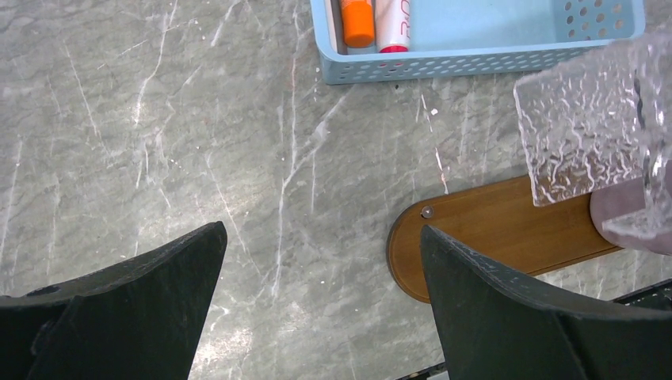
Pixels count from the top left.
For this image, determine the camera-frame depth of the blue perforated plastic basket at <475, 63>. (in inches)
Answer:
12.5 inches.
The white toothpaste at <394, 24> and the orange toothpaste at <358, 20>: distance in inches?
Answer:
1.3 inches.
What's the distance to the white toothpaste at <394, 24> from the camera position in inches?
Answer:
12.5 inches.
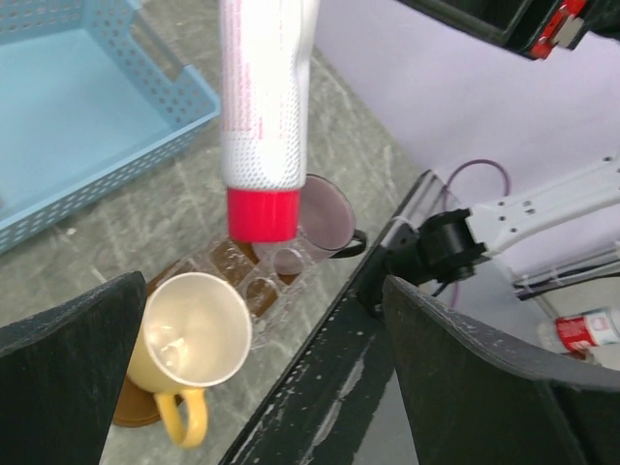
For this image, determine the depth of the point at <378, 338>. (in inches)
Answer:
22.3 inches.
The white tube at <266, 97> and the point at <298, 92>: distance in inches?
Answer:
0.5 inches.
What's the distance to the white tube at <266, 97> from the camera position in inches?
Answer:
5.4 inches.
